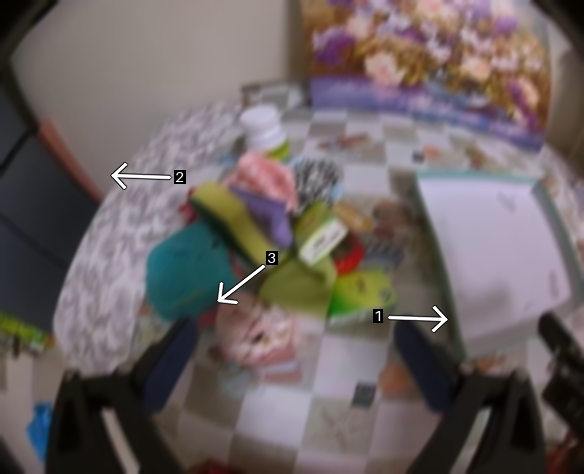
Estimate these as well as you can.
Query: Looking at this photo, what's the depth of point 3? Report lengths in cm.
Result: 17.2 centimeters
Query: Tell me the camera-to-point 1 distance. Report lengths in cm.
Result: 19.3 centimeters
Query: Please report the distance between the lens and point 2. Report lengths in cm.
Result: 94.2 centimeters
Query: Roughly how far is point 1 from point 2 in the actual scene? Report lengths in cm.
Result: 142.1 centimeters
